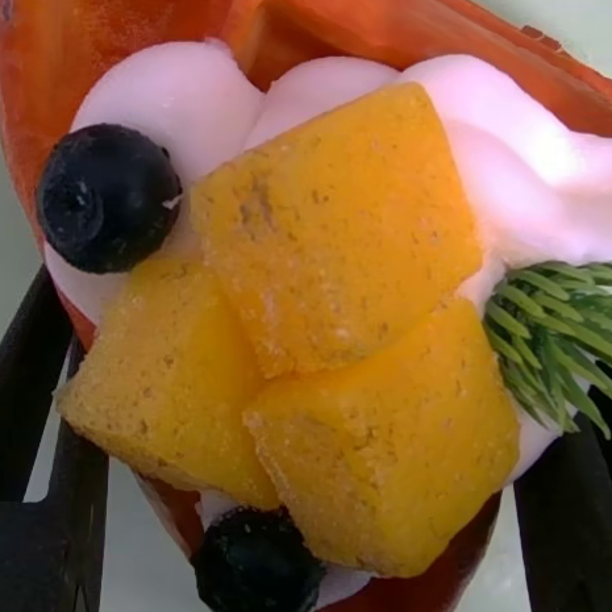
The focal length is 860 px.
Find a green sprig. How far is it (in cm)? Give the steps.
Location: (563, 324)
Endpoints: (581, 412), (584, 264)
Apparent span = sqrt((584 - 581)^2 + (412 - 264)^2) = 148 px
Actual span: about 1.4 cm
Distance from the camera = focal length * actual span / apparent span = 860 * 1.4 / 148 = 8.1 cm
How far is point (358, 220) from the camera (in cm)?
7.3
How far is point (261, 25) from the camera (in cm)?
9.3
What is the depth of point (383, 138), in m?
0.074
